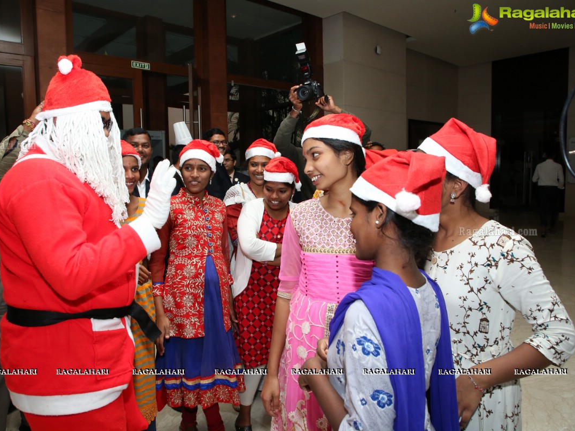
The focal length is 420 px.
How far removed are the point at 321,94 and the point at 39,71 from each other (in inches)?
130

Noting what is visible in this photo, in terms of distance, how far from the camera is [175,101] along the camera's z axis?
5820 mm

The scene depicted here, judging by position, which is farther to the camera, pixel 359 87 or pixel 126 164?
pixel 359 87

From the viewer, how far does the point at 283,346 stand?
5.32 feet

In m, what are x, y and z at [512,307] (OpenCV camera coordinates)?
(0.70, 0.29, 1.33)

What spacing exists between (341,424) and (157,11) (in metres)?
5.97

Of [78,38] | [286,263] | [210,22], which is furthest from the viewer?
[210,22]

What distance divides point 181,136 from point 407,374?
398 cm

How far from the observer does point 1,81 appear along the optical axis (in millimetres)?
4290

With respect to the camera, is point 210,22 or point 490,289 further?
point 210,22

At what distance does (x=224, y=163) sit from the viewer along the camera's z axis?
404 cm

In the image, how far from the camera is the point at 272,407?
1.55 meters

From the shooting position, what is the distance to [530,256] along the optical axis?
1.25 meters

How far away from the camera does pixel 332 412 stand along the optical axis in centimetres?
103

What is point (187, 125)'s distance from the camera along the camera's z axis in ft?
18.2

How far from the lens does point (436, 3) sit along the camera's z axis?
24.2 feet

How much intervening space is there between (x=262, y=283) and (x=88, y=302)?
1.41 meters

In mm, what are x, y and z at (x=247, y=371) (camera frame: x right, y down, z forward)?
(-244, 939, 2511)

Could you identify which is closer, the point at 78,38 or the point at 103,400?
the point at 103,400

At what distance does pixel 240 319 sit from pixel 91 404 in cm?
137

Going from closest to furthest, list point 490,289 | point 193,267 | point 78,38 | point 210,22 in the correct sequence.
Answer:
point 490,289
point 193,267
point 78,38
point 210,22

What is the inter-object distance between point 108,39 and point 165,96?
3.15 feet

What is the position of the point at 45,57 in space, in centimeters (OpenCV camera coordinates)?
(-259, -169, 440)
